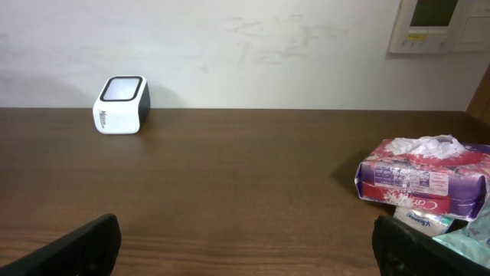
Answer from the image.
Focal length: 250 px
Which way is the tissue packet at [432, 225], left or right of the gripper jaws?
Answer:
Right!
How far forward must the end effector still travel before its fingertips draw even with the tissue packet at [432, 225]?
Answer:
It's 0.14 m.
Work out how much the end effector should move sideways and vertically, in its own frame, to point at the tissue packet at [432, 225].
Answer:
It's 0.22 m to the right and 0.14 m down in the gripper's frame.
